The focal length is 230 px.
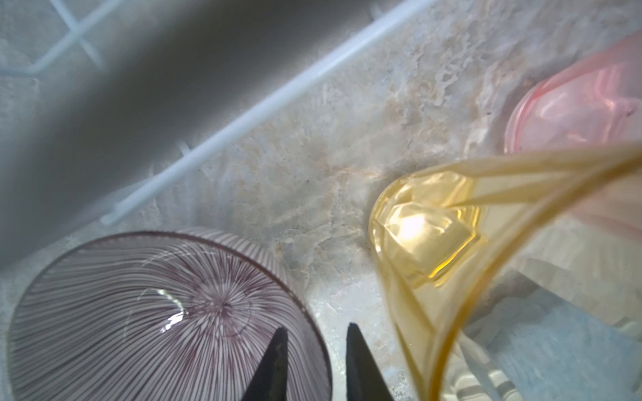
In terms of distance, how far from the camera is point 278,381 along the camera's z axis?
2.62 inches

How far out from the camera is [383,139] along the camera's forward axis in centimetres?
12.3

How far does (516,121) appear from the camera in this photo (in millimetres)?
124

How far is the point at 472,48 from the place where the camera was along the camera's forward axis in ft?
0.384

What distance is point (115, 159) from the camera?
0.118 m

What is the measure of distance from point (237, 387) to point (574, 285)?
0.673 feet

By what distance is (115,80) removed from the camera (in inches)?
4.38

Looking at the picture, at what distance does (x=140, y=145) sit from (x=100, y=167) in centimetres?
2.5

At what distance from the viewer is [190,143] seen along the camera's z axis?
118 millimetres

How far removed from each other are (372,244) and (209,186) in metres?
0.096

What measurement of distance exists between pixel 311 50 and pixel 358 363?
12.4 centimetres

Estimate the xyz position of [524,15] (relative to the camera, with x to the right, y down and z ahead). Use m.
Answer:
(0.096, -0.082, 0.115)

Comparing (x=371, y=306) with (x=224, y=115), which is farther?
(x=371, y=306)

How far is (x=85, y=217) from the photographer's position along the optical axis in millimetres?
123

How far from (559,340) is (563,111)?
0.353ft

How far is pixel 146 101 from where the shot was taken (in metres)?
0.114

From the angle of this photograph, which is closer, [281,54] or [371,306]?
[281,54]

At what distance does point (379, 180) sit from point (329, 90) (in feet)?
0.167

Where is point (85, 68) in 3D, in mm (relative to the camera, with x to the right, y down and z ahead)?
(-115, -60, 110)

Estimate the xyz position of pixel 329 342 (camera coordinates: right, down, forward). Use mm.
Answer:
(5, 84, 144)

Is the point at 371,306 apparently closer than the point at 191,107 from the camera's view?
No
